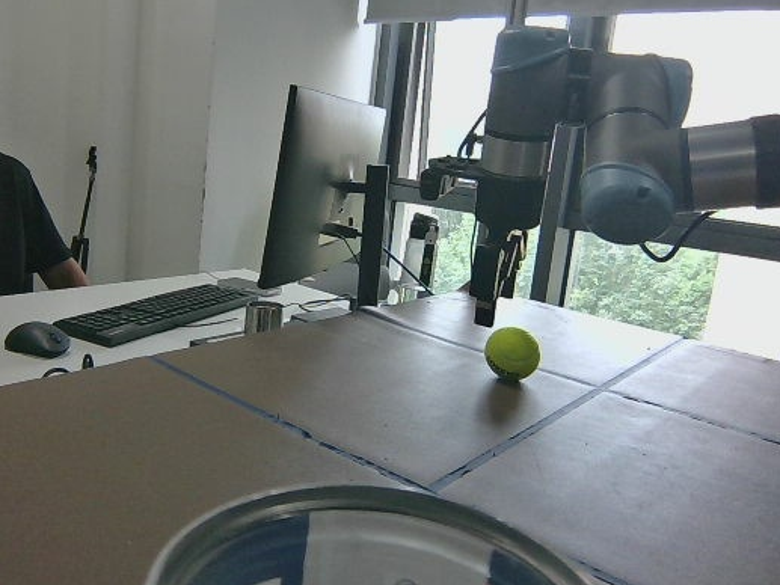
<question>open gripper how much for the tennis ball?
1: 0.138 m
2: 0.065 m
3: 0.014 m
4: 0.030 m</question>
<answer>2</answer>
<question>The monitor seen at (331, 133) or the tennis ball, which one's closer?
1: the tennis ball
2: the monitor</question>
<answer>1</answer>
